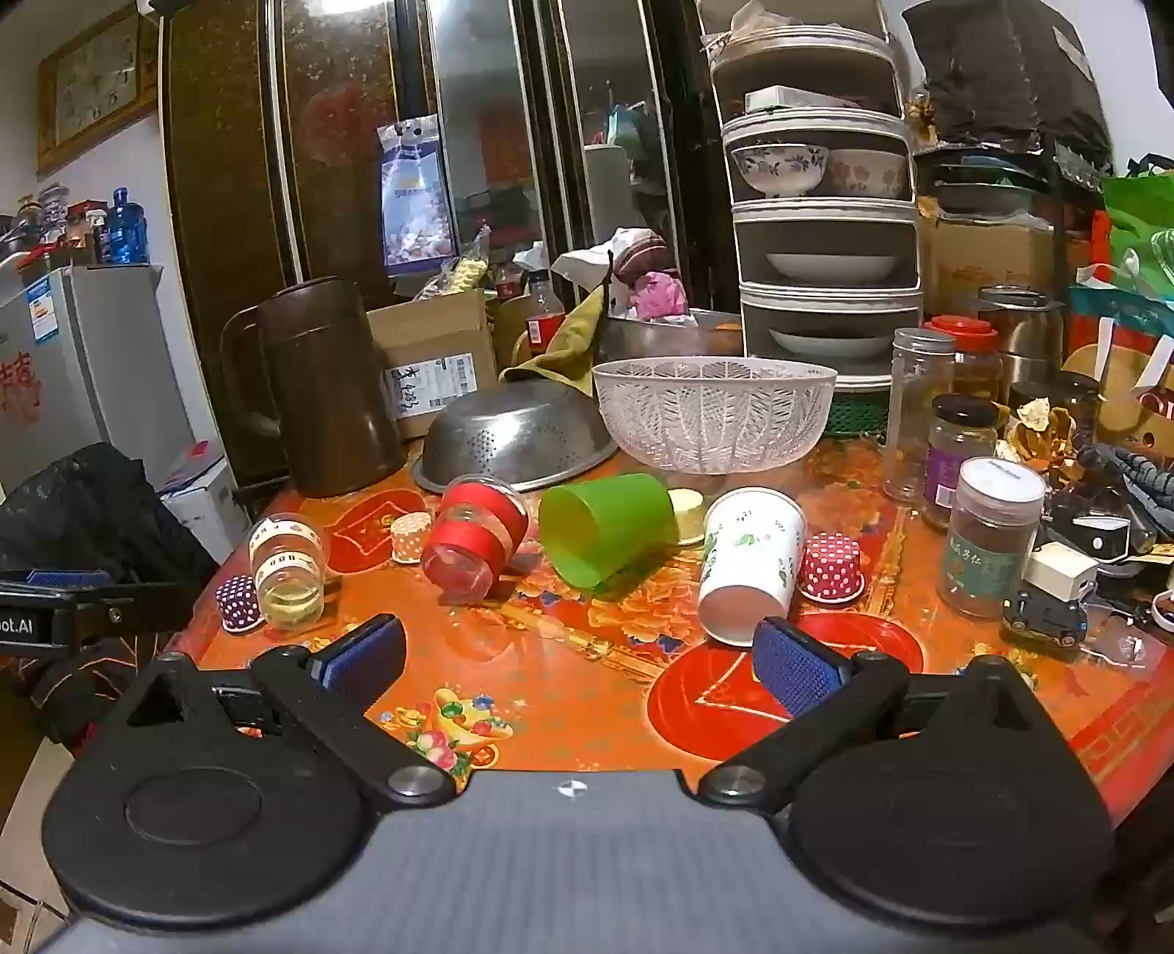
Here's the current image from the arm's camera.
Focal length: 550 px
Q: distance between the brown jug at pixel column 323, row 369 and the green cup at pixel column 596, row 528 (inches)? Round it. Close to 16 in.
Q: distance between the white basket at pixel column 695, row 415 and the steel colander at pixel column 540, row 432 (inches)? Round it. Close to 7 in.
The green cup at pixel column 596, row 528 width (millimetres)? About 64 mm, judging by the image.
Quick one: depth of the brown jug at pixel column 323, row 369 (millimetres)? Depth: 578 mm.
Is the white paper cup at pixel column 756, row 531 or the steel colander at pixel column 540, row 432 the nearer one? The white paper cup is closest.
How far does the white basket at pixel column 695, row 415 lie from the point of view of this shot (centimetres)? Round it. Depth: 44 cm.
